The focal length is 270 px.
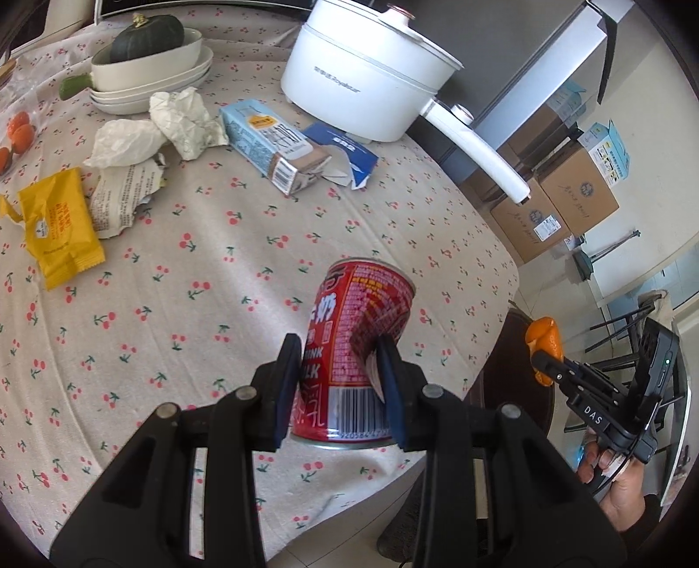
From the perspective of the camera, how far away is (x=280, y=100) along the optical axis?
12.73 inches

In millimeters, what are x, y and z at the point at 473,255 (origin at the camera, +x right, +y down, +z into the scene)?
(183, -26, 329)

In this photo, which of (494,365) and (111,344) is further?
(494,365)

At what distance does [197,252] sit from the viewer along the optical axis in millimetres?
186

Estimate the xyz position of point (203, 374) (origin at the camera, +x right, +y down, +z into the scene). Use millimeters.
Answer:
(-87, 65, 151)

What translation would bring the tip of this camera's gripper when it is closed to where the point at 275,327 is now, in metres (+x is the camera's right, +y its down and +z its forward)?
(-0.044, 0.002, 0.052)

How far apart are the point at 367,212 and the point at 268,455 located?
23.9 centimetres

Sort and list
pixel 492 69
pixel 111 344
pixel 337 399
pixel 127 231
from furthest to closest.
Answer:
1. pixel 492 69
2. pixel 127 231
3. pixel 111 344
4. pixel 337 399

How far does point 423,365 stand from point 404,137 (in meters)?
0.391

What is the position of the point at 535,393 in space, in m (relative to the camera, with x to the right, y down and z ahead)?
(0.375, 0.226, 0.371)

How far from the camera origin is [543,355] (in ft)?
0.617

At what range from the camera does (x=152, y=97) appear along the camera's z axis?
0.157 meters

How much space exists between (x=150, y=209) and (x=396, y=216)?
0.817 ft

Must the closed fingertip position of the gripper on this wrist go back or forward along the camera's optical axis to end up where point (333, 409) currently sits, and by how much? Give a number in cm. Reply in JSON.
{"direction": "back", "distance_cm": 4.5}

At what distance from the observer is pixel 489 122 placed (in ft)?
1.329

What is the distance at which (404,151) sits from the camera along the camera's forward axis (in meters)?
0.392

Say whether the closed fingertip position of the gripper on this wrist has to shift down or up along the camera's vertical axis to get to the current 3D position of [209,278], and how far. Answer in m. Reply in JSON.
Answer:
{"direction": "up", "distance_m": 0.032}

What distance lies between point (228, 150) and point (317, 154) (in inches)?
3.71

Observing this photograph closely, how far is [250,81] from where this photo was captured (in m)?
0.320

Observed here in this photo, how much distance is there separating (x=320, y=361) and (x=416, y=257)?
20.5 centimetres

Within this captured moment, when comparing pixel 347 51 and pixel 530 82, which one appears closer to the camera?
pixel 347 51

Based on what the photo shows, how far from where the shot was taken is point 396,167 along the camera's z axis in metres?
0.351

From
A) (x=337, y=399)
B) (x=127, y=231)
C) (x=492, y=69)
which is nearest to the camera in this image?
(x=337, y=399)

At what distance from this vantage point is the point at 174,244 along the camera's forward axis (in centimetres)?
17.9

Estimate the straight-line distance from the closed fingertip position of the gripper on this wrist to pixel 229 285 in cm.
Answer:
10.1

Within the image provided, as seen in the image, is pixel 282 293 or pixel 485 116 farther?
pixel 485 116

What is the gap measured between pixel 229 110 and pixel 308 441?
0.893ft
